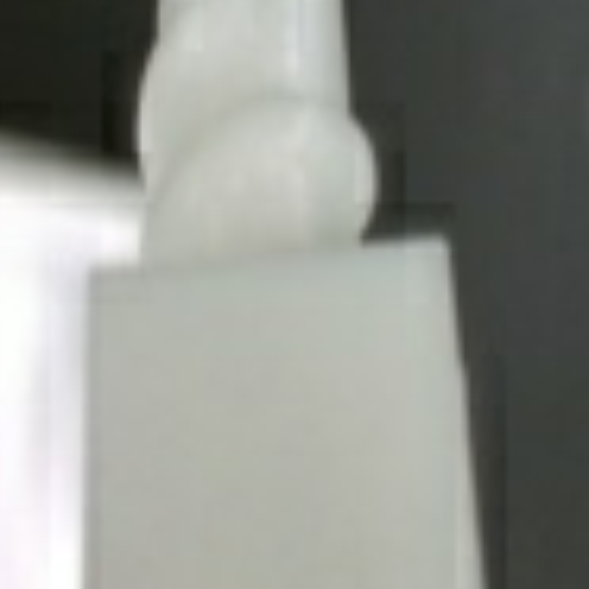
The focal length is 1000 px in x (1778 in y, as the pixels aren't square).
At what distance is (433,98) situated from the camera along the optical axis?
0.714 ft

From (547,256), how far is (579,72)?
2.3cm

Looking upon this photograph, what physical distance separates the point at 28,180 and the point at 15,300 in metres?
0.014

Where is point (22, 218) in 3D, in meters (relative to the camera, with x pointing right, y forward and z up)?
(-0.056, 0.202, 0.009)

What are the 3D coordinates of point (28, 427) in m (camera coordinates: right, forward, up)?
(-0.055, 0.205, -0.016)

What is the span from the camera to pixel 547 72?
0.221 m

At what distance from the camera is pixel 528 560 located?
0.742 feet

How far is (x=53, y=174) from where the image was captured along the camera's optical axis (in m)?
0.203

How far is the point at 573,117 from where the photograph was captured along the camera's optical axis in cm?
22.3

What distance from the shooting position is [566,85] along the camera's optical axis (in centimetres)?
22.2

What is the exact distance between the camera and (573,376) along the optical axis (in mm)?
226

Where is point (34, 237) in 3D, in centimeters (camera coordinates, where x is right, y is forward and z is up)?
(-5.3, 20.2, 0.7)

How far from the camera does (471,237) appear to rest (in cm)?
22.1

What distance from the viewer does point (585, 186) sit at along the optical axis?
8.83 inches
